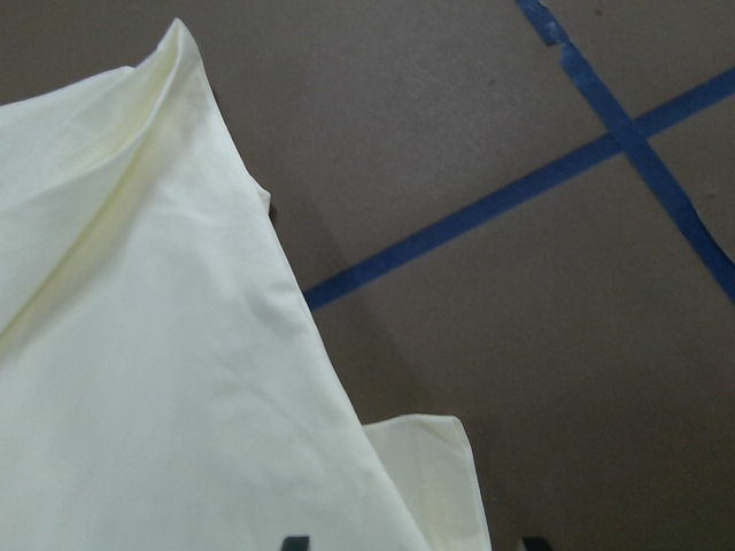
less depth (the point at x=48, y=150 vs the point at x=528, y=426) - the point at x=528, y=426
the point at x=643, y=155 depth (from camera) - 0.21 metres
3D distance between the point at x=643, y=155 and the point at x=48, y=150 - 0.27 metres
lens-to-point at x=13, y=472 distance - 0.22 metres
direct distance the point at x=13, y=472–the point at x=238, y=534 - 0.11 metres
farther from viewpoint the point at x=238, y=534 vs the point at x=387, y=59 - the point at x=387, y=59
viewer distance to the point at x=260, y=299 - 0.22 metres
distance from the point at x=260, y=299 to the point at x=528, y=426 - 0.12 metres
